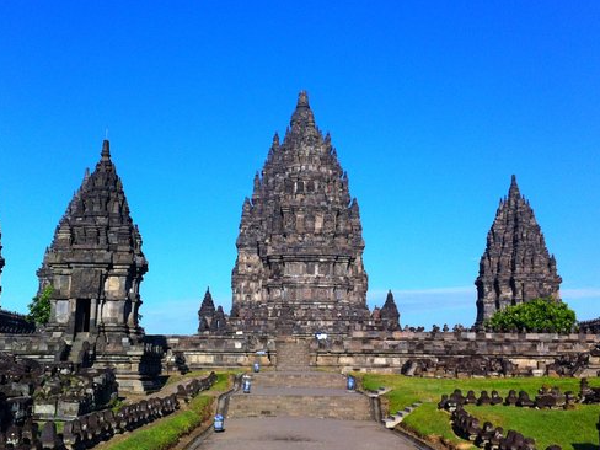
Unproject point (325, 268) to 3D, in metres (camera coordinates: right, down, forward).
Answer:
(1.91, 3.31, 59.33)

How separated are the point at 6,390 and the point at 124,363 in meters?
12.2

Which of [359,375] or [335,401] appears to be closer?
[335,401]

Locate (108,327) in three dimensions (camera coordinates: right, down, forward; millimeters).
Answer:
(-9064, 4868, 36866)

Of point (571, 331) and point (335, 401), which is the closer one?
point (335, 401)

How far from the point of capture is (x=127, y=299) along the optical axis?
1481 inches

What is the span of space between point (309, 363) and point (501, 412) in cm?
2074

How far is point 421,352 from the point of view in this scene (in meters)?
43.8

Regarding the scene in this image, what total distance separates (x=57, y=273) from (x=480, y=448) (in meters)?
26.3

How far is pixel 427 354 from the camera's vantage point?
144 feet

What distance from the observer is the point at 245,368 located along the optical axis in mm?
42009

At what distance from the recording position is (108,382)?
27087mm

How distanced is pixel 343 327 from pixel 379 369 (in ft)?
39.9

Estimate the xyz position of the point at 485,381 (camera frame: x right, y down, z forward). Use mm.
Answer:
(7933, 6726, 33612)

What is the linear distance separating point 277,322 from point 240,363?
11906 mm

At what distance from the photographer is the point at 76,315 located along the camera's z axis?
126 feet

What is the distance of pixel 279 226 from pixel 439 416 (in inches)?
1628

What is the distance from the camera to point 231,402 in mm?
26610

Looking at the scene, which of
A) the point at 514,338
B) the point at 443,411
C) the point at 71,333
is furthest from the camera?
the point at 514,338

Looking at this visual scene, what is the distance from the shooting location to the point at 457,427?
20.4 m

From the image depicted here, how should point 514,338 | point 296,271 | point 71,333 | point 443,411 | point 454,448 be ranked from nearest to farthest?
point 454,448 → point 443,411 → point 71,333 → point 514,338 → point 296,271

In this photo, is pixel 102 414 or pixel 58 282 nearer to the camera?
pixel 102 414

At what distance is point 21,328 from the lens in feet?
239
